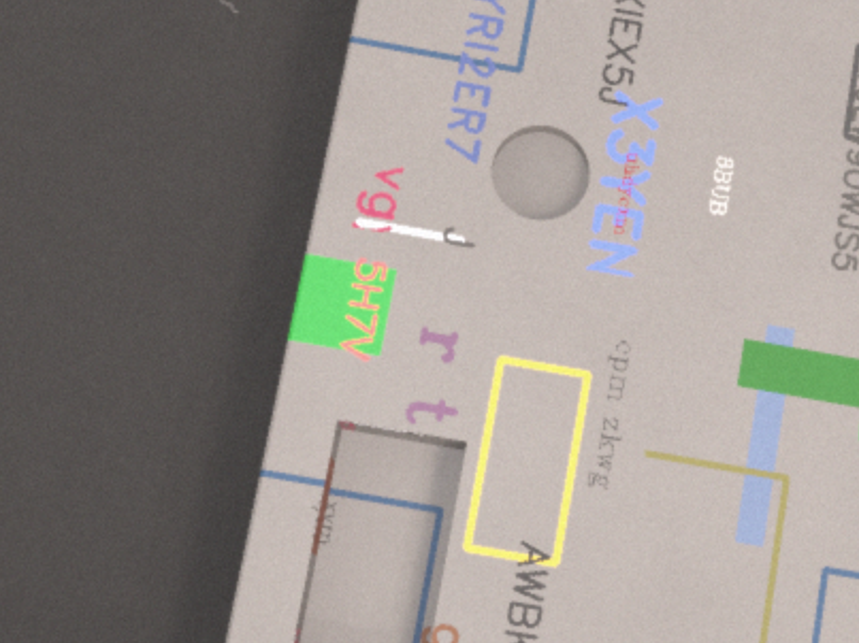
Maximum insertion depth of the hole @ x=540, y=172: 0.003 m
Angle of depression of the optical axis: 78 deg
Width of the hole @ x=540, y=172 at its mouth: 0.014 m
